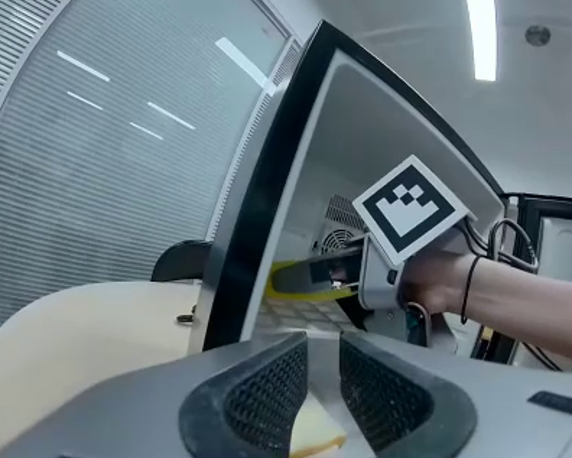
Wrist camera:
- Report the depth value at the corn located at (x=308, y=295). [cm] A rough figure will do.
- 20 cm
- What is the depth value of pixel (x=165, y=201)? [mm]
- 997 mm
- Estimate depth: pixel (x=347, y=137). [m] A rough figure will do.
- 0.24 m
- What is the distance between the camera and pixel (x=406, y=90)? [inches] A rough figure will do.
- 7 in
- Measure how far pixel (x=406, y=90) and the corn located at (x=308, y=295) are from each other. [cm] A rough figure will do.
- 22 cm
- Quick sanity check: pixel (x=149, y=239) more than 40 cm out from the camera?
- Yes
